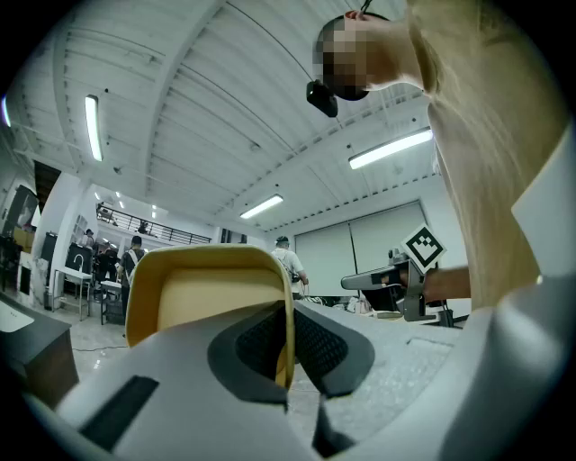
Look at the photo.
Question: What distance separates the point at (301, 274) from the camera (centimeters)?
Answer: 172.3 centimeters

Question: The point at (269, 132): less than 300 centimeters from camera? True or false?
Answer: true

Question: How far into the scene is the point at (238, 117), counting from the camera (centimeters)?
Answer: 126.8 centimeters

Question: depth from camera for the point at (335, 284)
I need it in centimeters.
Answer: 294.8 centimeters

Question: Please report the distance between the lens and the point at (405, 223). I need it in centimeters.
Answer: 234.8 centimeters

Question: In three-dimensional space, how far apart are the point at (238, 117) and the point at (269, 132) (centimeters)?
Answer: 42.9 centimeters

